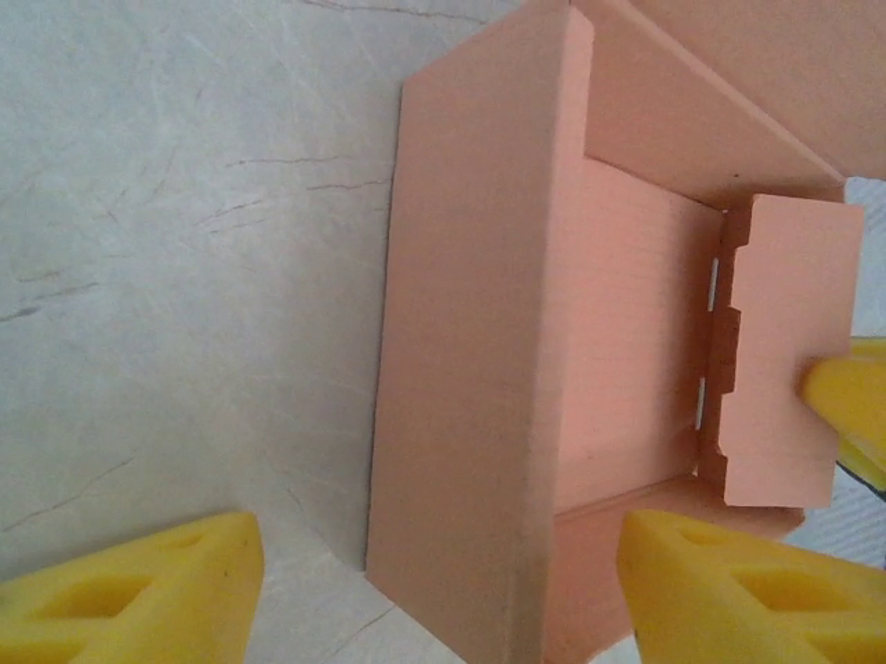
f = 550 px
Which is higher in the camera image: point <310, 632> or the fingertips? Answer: the fingertips
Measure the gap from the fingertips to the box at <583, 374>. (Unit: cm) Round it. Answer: 7 cm
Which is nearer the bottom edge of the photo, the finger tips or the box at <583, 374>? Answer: the finger tips
